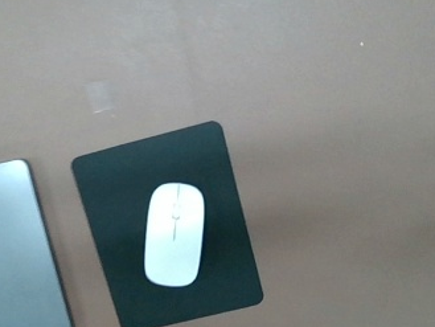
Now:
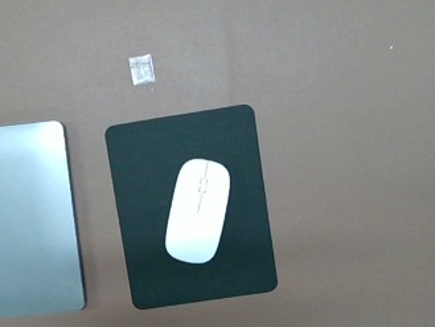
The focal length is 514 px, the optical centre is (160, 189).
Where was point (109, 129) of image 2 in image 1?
[74, 160]
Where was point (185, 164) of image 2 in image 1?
[156, 190]
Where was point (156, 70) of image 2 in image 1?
[115, 95]
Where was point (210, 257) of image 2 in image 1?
[193, 279]
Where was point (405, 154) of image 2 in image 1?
[384, 154]
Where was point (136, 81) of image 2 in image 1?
[96, 108]
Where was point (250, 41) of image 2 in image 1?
[210, 53]
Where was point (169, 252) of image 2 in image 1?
[151, 278]
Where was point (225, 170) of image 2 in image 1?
[198, 191]
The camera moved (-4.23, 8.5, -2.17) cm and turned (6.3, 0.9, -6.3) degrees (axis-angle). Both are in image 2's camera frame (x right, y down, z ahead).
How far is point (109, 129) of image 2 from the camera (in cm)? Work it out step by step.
In image 1: (74, 160)
Lens distortion: small
Without the rotation = (74, 160) rotated by (-6.3, -0.9, 6.3) degrees = (66, 207)
Parallax in y = 207 − 129 = 78 px
Pixels from centre = 207 − 189 = 18 px
Depth = (focal length × move down − pixels from centre × move ahead) ÷ parallax = (514 × 8.5 − 18 × (-2.17)) ÷ 78 = (4369 − (-39.06)) ÷ 78 = 4408.06 ÷ 78 = 56.5 cm
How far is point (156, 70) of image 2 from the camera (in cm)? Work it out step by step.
In image 1: (115, 95)
Lens distortion: small
Without the rotation = (115, 95) rotated by (-6.3, -0.9, 6.3) degrees = (115, 148)
Parallax in y = 148 − 70 = 78 px
Pixels from centre = 148 − 189 = -41 px
Depth = (focal length × move down − pixels from centre × move ahead) ÷ parallax = (514 × 8.5 − (-41) × (-2.17)) ÷ 78 = (4369 − 88.97) ÷ 78 = 4280.03 ÷ 78 = 54.9 cm
